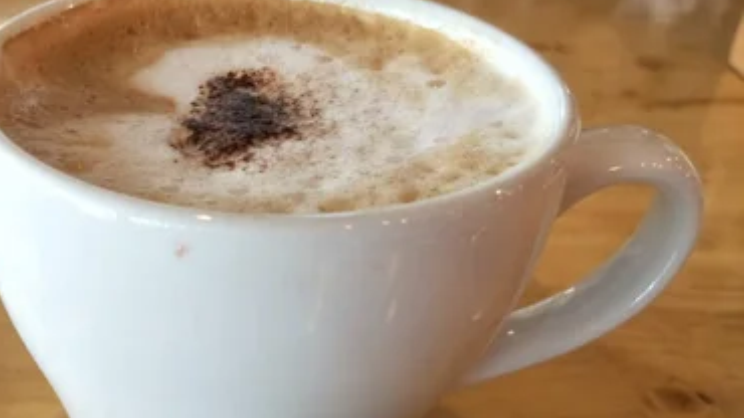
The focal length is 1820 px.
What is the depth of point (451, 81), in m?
0.293
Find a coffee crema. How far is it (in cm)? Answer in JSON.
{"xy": [258, 103], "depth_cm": 29.0}
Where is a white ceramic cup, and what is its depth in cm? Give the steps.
Pixel: (294, 306)
Edges: (35, 354), (698, 222)
Apparent size = √((698 − 35)² + (354 − 222)²) = 676 px
Real size ≈ 9.7 cm
Distance from the camera = focal length × real size / apparent size = 1820 × 9.7 / 676 = 26.1 cm
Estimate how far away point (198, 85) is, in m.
0.299
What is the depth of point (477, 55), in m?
0.298
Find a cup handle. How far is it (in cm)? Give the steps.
Pixel: (624, 266)
Edges: (477, 382), (676, 147)
Apparent size = √((676 − 477)² + (382 − 147)²) = 308 px
Real size ≈ 4.9 cm
Distance from the camera = focal length × real size / apparent size = 1820 × 4.9 / 308 = 29.0 cm
